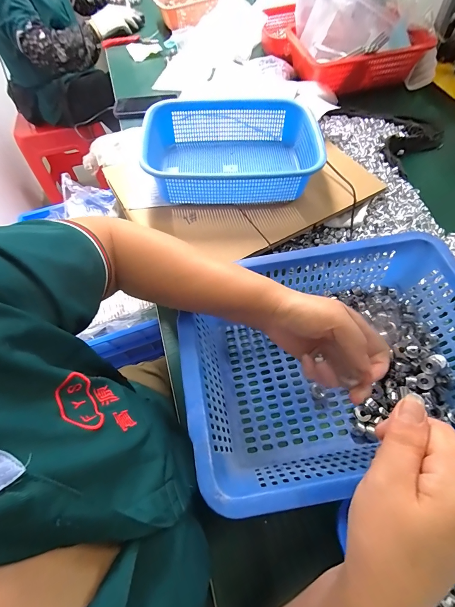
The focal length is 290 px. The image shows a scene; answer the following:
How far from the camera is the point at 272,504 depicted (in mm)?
246

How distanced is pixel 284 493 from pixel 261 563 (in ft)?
0.457

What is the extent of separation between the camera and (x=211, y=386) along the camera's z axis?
0.340m

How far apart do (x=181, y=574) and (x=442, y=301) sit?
40.8 cm

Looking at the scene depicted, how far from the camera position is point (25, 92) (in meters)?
1.122

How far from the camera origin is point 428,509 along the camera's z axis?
155 millimetres

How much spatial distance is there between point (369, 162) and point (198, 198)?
37.0cm

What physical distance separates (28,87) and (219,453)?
58.56 inches

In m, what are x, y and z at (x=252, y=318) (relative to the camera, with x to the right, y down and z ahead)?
(0.027, 0.016, 0.306)

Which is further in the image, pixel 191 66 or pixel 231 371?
pixel 191 66

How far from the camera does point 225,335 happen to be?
0.450m

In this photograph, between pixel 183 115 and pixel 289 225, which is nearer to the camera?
pixel 289 225

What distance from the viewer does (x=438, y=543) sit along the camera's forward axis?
0.148 meters

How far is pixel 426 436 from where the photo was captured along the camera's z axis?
7.15 inches

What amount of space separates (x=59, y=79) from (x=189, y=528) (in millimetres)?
1424

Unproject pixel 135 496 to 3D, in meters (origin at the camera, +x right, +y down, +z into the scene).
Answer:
(-0.065, 0.135, 0.201)

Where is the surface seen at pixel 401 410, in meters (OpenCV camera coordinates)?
(0.117, 0.072, 0.192)

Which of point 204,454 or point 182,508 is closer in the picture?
point 182,508

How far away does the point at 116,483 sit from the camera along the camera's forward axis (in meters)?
0.193

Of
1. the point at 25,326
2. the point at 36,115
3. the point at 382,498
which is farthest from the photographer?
the point at 36,115

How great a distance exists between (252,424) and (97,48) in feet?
4.084

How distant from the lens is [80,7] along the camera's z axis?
1068 mm

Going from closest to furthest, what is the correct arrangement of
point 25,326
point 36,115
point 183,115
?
point 25,326 < point 183,115 < point 36,115
